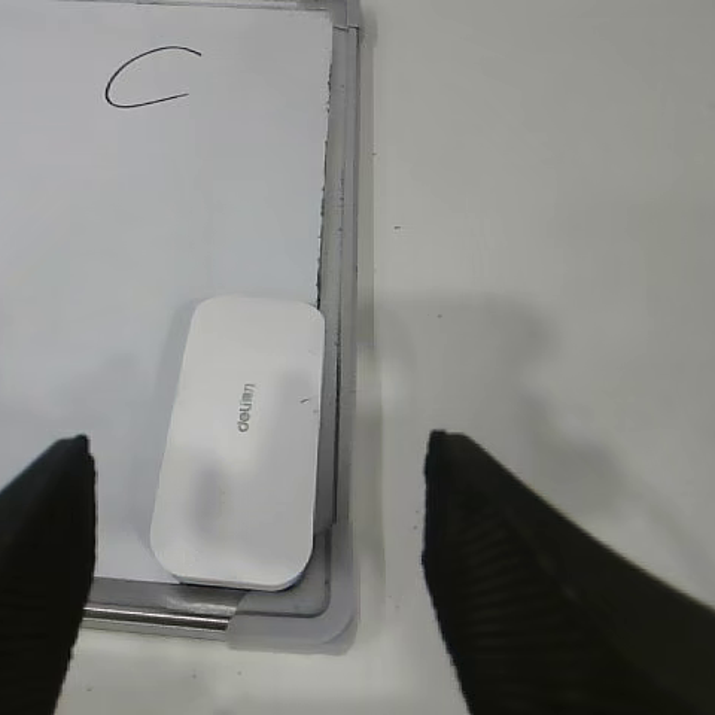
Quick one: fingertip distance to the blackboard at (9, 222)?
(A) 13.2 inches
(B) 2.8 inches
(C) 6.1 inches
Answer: (A)
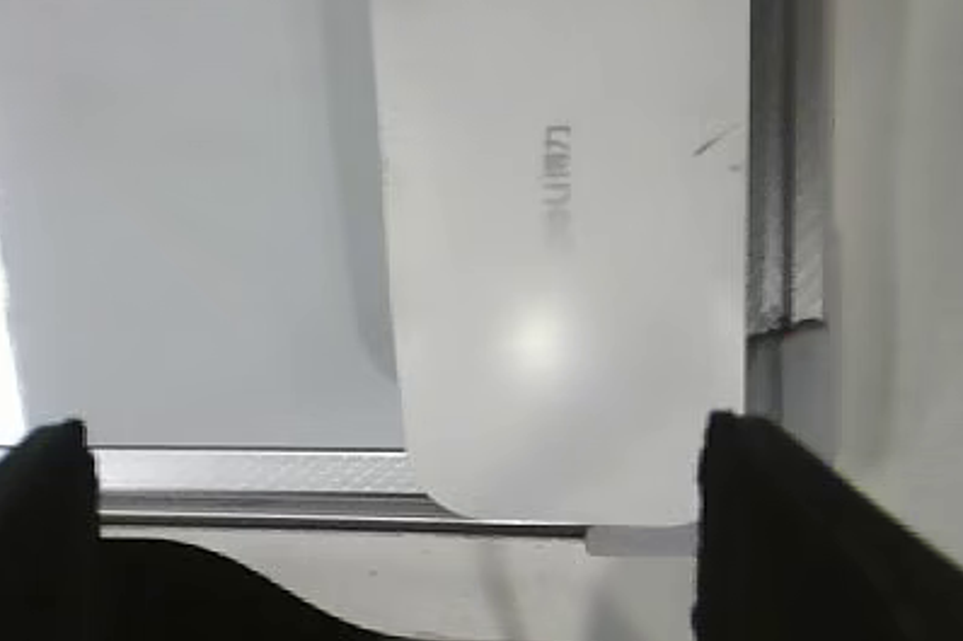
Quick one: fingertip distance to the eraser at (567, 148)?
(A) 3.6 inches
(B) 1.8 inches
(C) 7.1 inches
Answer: (A)
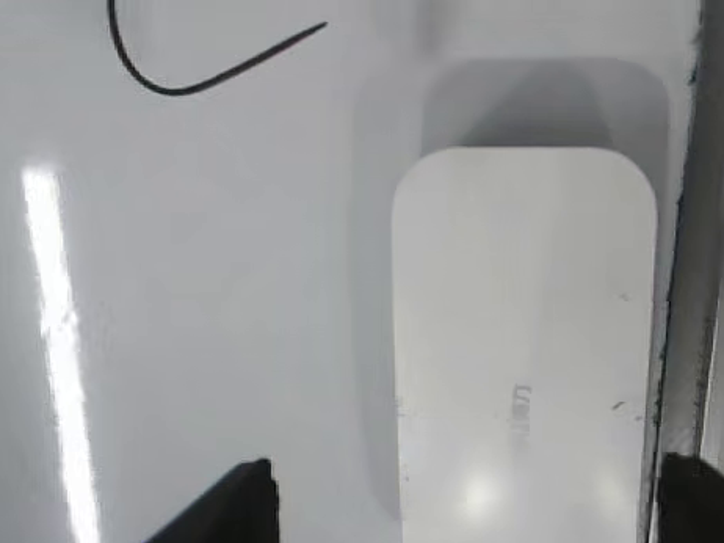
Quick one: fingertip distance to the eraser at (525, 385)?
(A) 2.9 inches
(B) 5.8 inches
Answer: (A)
